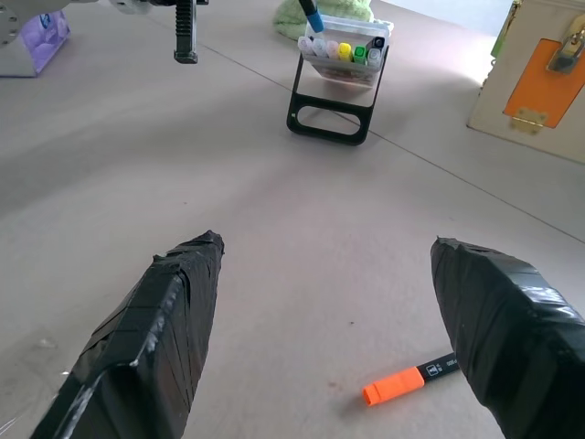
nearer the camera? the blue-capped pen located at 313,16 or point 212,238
The closer one is point 212,238.
